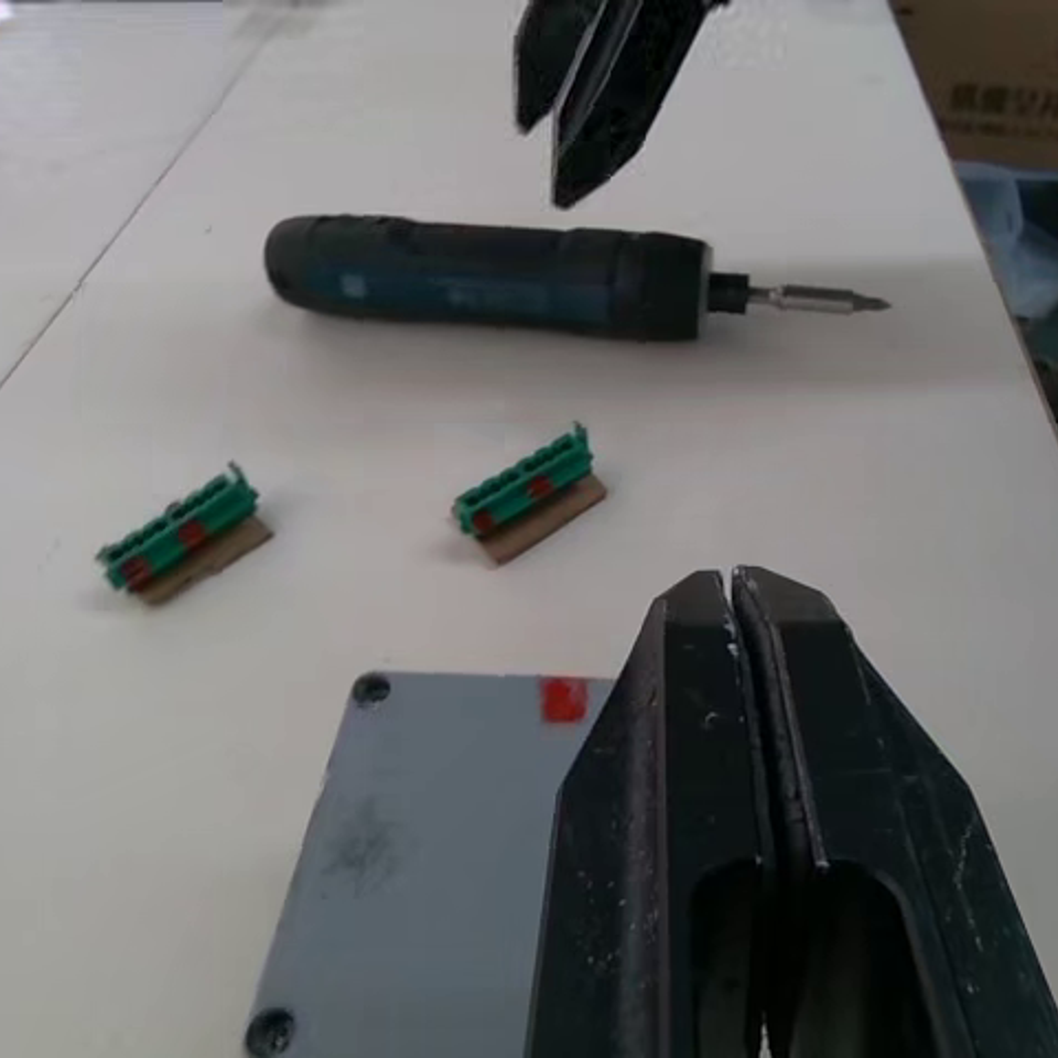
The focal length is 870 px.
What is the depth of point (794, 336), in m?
0.325
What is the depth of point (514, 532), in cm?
26.2
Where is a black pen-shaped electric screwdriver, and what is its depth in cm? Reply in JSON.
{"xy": [618, 285], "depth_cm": 30.3}
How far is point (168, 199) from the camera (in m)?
0.403
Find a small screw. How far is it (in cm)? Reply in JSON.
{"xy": [373, 688], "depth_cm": 17.3}
